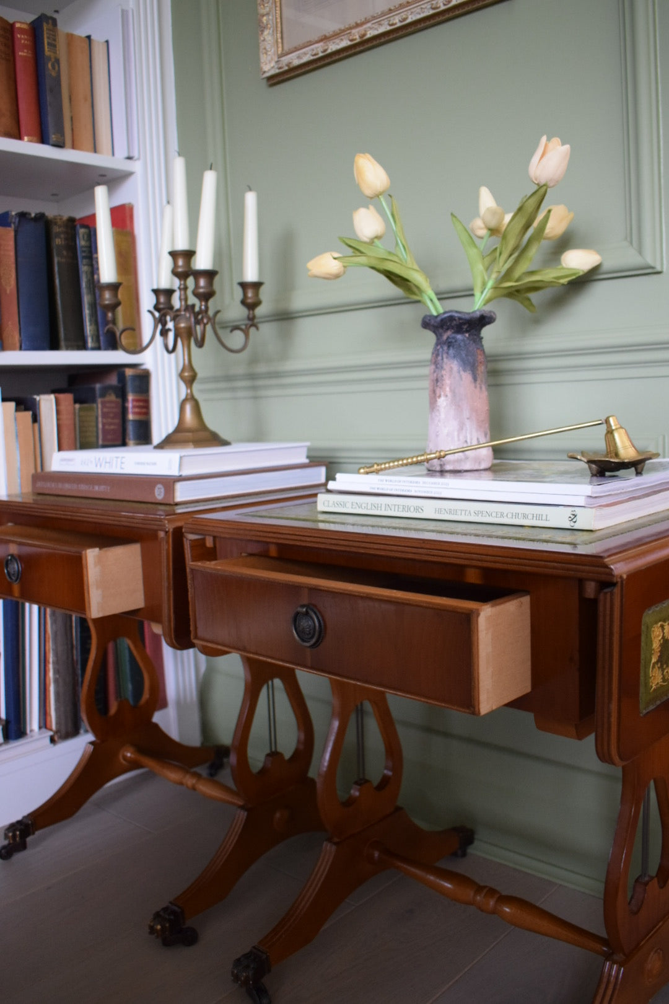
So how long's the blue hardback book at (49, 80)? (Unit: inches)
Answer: 7.7
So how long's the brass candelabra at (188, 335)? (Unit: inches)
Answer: 10.3
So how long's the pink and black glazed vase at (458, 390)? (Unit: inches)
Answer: 7.2
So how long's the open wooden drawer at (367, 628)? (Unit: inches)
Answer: 13.5
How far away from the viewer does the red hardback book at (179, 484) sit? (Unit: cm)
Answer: 163.0
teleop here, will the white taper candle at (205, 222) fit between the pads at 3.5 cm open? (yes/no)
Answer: yes
